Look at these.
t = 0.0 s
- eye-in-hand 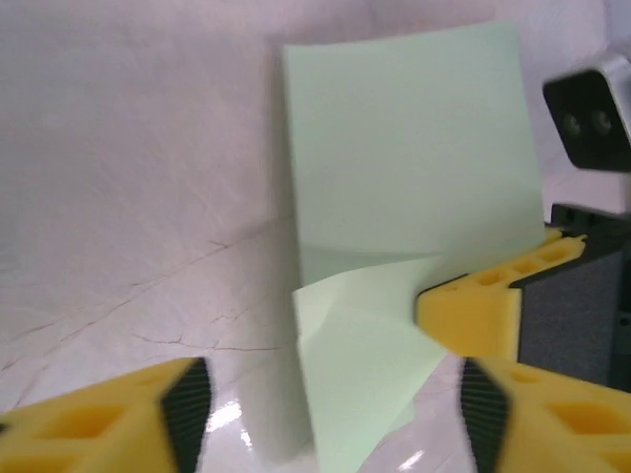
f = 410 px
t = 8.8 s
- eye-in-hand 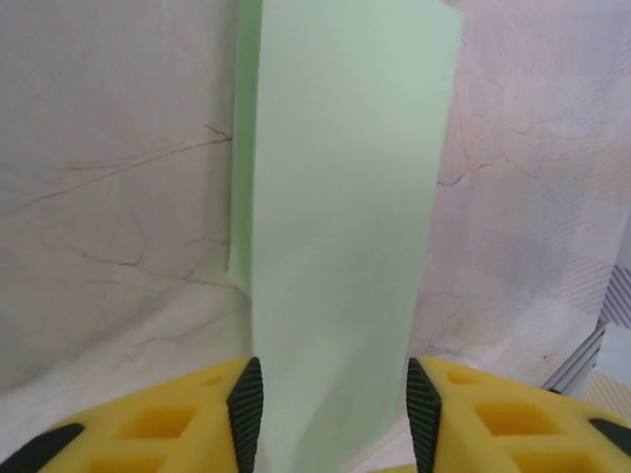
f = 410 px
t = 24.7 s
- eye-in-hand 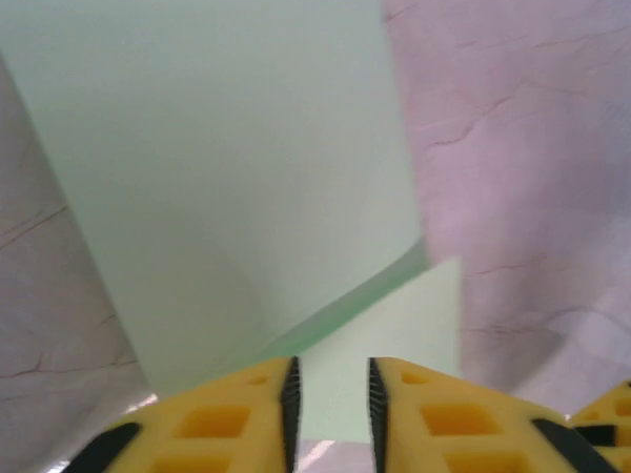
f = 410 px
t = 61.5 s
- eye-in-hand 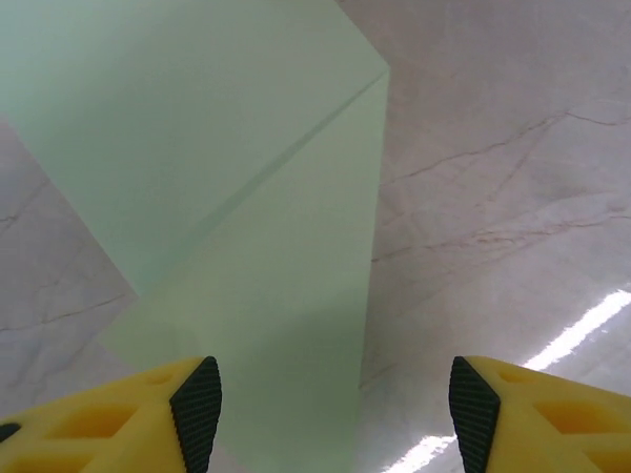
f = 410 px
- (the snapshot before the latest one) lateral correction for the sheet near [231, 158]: Left.
